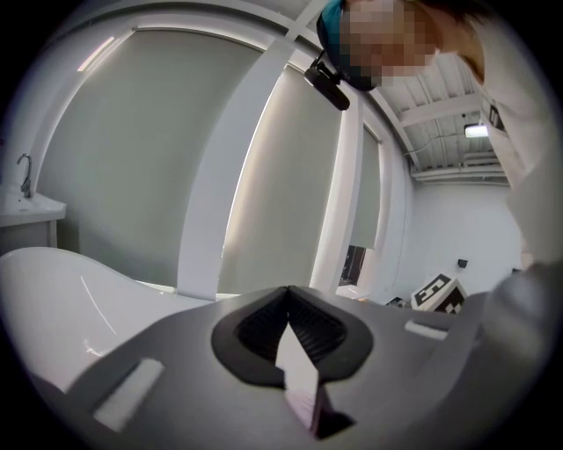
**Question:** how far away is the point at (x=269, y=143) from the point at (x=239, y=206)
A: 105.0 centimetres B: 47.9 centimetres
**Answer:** B

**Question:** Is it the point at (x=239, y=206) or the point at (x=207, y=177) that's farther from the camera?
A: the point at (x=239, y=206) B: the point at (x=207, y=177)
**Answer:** A

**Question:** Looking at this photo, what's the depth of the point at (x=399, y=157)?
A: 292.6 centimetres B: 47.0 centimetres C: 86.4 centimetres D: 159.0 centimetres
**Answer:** D

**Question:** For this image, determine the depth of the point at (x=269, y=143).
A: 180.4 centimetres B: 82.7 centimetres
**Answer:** B

